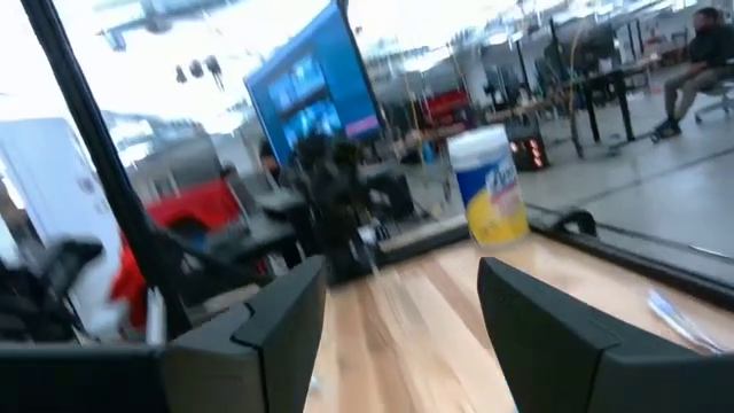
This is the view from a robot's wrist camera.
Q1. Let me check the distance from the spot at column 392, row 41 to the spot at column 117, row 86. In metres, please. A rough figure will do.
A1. About 3.52 m

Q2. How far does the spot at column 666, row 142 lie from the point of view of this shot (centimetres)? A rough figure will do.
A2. About 435 cm

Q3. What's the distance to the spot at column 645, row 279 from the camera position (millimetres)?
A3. About 458 mm

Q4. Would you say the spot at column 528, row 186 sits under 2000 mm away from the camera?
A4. No

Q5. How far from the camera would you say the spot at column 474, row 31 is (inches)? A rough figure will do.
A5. About 206 in

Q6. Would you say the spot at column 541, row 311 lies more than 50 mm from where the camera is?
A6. Yes

